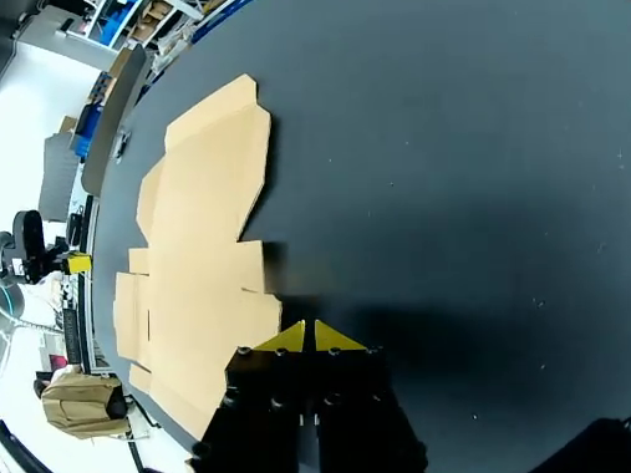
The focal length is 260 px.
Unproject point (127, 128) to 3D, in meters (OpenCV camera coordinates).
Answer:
(-0.536, -0.305, 0.560)

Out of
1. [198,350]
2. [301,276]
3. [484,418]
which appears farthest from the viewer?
[198,350]

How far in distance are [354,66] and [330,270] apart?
0.158m

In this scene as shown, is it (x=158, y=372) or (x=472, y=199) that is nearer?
(x=472, y=199)

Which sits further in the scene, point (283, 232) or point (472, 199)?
point (283, 232)

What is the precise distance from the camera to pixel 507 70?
0.363ft

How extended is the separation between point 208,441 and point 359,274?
0.393 feet

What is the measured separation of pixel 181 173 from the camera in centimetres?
28.9

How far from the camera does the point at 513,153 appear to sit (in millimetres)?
110

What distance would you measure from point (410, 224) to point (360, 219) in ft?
0.101

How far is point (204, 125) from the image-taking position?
27.9 cm

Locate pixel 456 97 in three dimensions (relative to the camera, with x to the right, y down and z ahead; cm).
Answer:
(8.9, -8.6, 13.0)

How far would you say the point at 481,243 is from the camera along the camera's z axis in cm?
11.6

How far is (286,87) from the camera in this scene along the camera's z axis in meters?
0.211

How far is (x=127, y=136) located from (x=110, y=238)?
0.911ft

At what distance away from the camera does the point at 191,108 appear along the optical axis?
0.291 m

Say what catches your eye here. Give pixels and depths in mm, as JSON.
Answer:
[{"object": "box", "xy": [203, 220], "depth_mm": 242}]

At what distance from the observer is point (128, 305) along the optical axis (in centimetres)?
31.5
